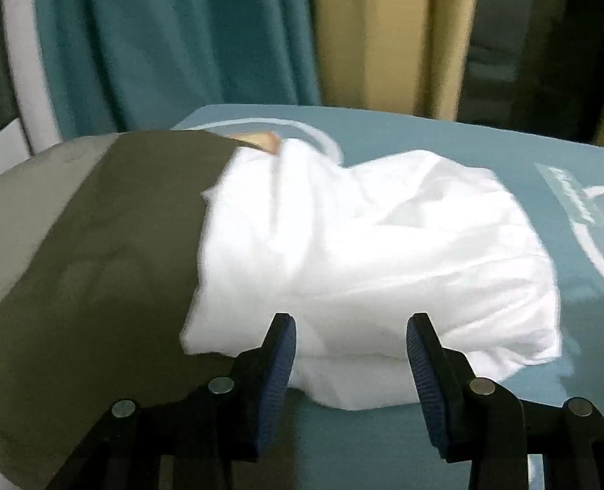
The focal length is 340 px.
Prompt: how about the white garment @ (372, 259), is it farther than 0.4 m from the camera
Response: Nope

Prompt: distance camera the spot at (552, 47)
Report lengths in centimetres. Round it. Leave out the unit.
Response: 80

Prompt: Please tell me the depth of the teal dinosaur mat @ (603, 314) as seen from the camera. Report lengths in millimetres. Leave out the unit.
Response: 201

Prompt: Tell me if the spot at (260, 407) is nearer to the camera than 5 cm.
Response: Nope

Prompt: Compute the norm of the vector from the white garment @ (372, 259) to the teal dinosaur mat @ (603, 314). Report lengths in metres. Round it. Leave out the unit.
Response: 0.22

